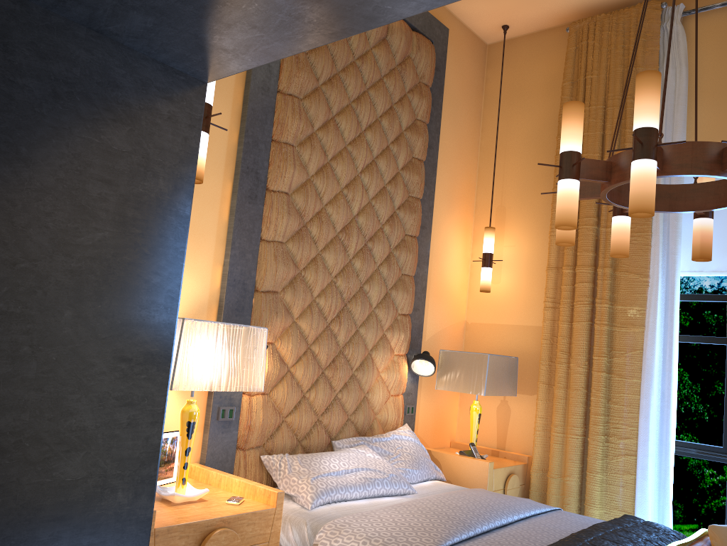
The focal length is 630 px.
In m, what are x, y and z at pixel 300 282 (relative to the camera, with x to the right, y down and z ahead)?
(-0.38, -0.02, 3.78)

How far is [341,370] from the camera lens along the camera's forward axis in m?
4.05

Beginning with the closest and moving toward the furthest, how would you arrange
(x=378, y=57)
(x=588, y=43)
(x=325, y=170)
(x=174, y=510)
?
1. (x=174, y=510)
2. (x=325, y=170)
3. (x=378, y=57)
4. (x=588, y=43)

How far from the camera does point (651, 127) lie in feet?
7.46

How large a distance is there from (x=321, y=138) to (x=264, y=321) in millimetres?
1217

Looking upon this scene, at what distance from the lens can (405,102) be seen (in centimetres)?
457

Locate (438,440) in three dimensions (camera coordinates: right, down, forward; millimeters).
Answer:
(608, 1249, 5107)

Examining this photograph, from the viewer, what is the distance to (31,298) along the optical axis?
1495mm

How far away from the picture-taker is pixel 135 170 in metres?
1.70

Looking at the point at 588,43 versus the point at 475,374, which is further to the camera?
the point at 588,43

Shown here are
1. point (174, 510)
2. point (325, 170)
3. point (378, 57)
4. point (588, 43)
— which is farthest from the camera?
point (588, 43)

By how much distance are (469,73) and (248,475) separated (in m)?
3.81

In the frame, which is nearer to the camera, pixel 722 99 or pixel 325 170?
pixel 325 170

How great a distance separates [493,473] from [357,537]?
1.81 meters

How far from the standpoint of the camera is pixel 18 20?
147cm

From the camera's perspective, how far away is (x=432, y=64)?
15.8ft

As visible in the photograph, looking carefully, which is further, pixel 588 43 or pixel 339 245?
pixel 588 43

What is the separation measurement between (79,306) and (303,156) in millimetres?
2398

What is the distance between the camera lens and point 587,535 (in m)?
2.93

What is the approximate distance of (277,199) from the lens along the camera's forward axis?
11.9 ft

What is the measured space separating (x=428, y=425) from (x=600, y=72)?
3.01m

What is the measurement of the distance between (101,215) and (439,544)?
2.00 m

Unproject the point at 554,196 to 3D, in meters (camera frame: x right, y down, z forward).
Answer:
(1.47, -0.69, 4.84)
